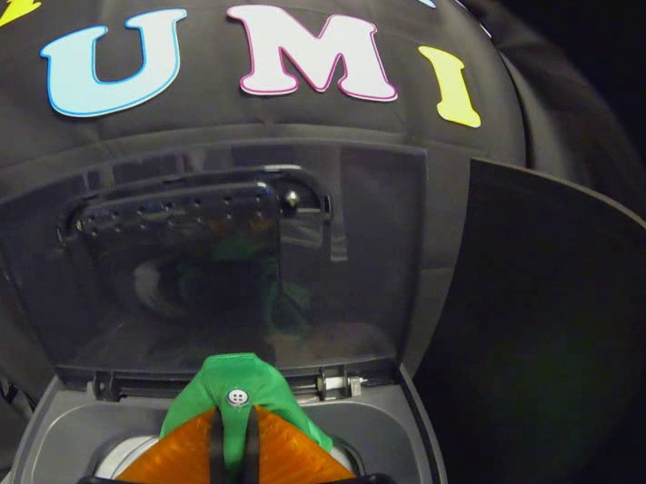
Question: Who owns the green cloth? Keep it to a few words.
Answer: Can't tell from the photo.

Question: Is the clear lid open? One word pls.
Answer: Yes

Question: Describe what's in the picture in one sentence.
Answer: A gripper with orange fingers holds a green cloth with a white button over an open grey container with a see-through lid, in front of a dark backdrop with colorful letters.

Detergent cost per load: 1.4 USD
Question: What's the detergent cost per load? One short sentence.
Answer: The detergent costs 1.4 USD per load.

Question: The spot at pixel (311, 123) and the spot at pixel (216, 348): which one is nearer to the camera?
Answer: The spot at pixel (216, 348)

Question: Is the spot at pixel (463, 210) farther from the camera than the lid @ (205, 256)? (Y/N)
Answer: Y

